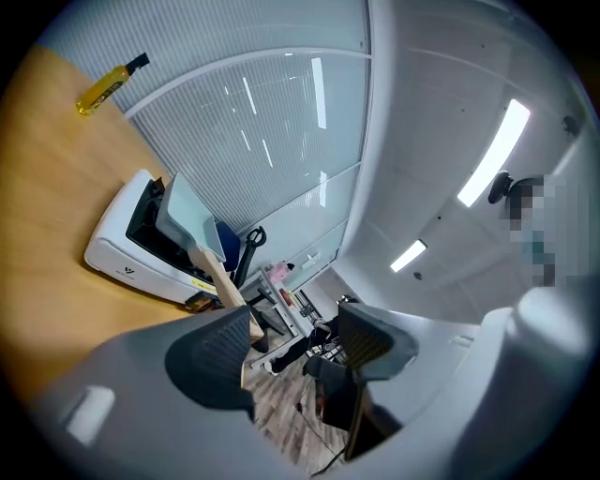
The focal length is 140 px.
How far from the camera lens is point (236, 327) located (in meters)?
0.070

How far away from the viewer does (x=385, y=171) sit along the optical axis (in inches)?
79.02

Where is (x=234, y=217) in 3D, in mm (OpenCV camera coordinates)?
(-497, -176, 1043)

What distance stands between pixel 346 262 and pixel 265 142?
376.7cm

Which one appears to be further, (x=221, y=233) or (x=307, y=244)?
(x=307, y=244)

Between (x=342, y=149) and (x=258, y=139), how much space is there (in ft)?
2.782

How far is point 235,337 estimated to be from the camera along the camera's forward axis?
0.225 ft

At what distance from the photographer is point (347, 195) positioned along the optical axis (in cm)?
184.4

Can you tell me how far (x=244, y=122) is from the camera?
0.622 meters

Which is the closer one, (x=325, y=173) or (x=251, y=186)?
(x=251, y=186)

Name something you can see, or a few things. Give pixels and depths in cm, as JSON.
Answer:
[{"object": "pan", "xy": [191, 219], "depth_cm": 31.3}]

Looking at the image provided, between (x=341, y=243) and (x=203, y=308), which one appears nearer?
(x=203, y=308)

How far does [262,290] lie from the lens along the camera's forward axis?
4.885ft

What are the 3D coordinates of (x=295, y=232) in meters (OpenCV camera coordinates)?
(-0.035, -0.081, 1.742)

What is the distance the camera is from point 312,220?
5.817 feet

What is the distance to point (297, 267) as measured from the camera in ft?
8.355

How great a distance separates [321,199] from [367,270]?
3.040 m

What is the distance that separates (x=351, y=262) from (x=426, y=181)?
2.805 metres
